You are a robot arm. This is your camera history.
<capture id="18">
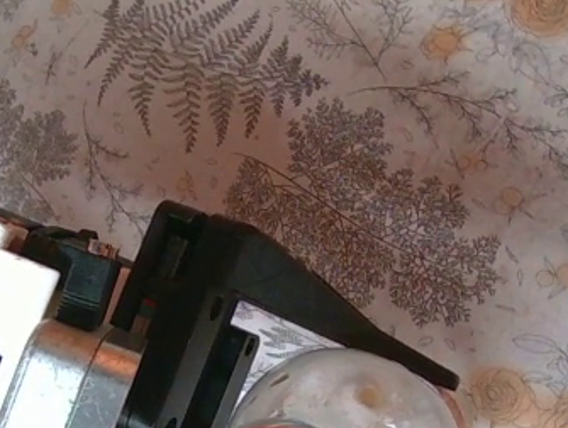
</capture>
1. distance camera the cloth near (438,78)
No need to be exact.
The depth is 362 millimetres.
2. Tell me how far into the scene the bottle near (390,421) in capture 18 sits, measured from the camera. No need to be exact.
Approximately 174 millimetres.
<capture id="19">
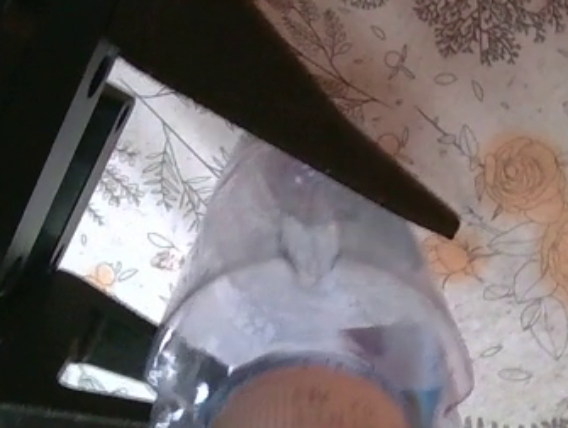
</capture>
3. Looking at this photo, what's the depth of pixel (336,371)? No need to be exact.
95 millimetres, roughly.
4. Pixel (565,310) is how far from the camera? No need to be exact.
249 millimetres.
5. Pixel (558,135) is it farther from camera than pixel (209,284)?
yep
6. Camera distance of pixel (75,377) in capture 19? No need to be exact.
Roughly 289 millimetres from the viewpoint.
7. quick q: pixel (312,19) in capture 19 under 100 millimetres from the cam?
nope
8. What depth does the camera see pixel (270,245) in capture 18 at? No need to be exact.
195 millimetres.
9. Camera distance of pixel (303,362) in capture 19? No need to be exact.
Maybe 97 millimetres.
